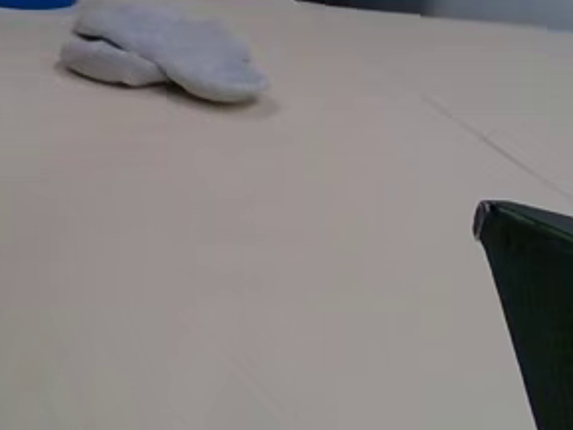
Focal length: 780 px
Query: what is distance of pixel (566,240) to the camera
Report lengths in centimetres.
Result: 8.9
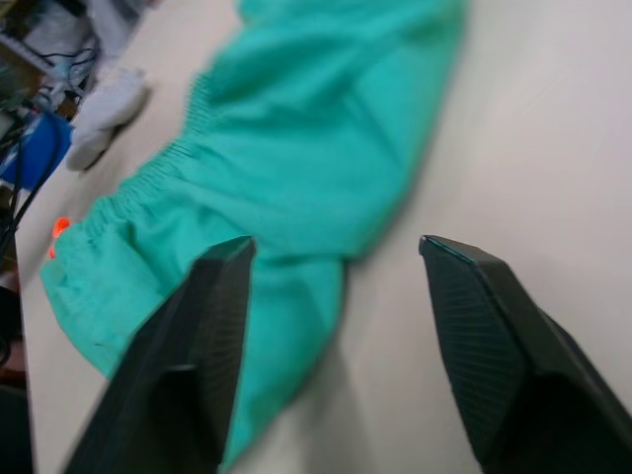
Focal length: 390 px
Query: what is distance of pixel (142,199) to the camera
Report lengths in centimetres.
Result: 22.7
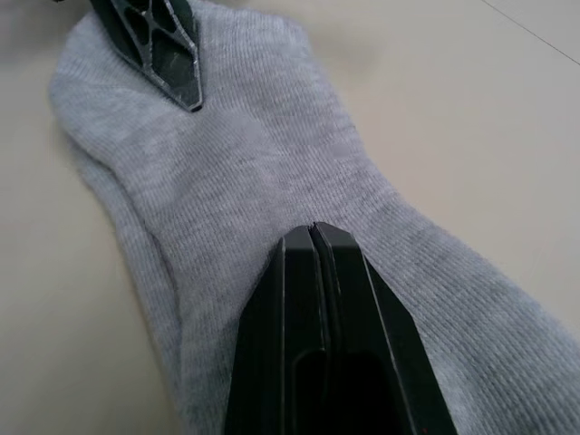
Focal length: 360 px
Query: what is distance of pixel (271,84) to the camera
Report lengths in centimetres.
Result: 11.7
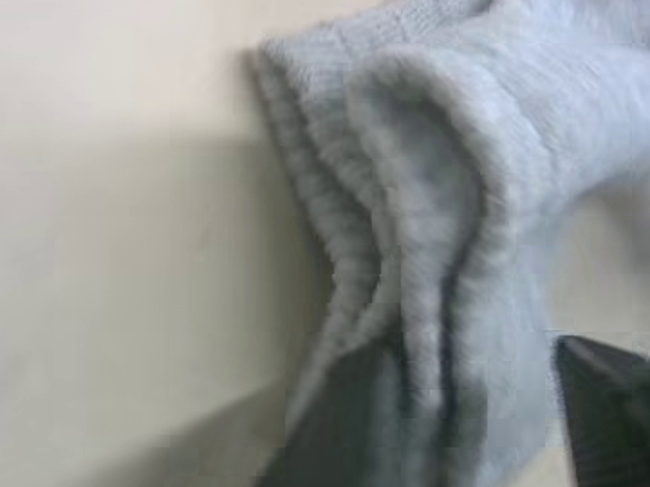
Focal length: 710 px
Query: what is distance of pixel (427,244) to the camera
Report lengths in centimetres.
Result: 9.2
